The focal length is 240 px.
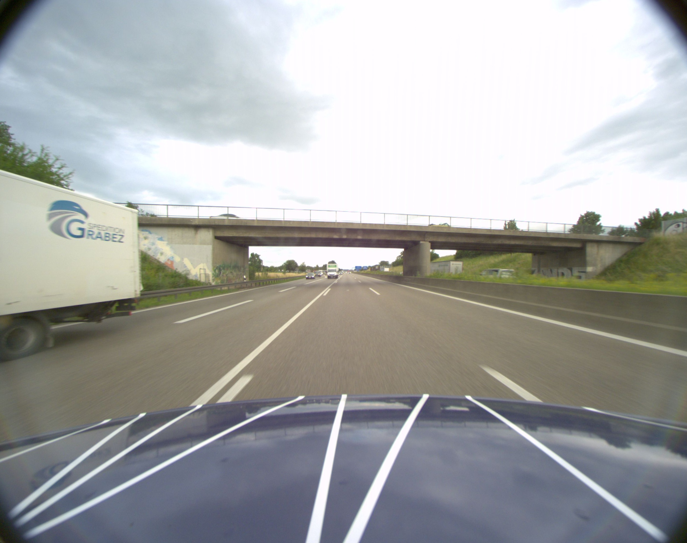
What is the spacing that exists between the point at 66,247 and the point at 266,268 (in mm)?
38640

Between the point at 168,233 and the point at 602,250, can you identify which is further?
the point at 602,250

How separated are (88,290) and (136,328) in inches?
96.9

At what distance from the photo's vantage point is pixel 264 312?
10.0 meters

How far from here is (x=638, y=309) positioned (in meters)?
5.38

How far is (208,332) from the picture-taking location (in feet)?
22.9

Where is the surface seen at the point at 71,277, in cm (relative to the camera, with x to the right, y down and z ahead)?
(-600, 7, 529)

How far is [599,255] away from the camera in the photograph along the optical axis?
30.2 metres

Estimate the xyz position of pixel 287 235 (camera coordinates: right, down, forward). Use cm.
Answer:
(-565, -382, 2382)

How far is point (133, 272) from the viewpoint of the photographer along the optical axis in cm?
686

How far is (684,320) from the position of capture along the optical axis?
15.1ft

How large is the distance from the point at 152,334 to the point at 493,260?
69.3 meters

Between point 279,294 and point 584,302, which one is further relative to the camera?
point 279,294

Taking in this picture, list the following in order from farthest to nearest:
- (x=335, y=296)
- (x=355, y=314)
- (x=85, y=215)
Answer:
(x=335, y=296)
(x=355, y=314)
(x=85, y=215)

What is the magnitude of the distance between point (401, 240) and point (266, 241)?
14.7 meters

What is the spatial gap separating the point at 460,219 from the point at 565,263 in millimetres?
19122

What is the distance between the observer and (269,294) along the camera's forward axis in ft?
60.3

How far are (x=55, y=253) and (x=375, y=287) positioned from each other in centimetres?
1918

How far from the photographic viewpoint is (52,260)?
4.97 meters

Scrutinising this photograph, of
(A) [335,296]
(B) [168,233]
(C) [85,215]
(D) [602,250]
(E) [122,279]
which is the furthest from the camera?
(D) [602,250]

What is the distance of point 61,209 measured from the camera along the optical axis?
5115 mm

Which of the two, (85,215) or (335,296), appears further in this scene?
(335,296)

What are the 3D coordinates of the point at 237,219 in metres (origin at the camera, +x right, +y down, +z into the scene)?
(-10.85, -5.52, 24.40)
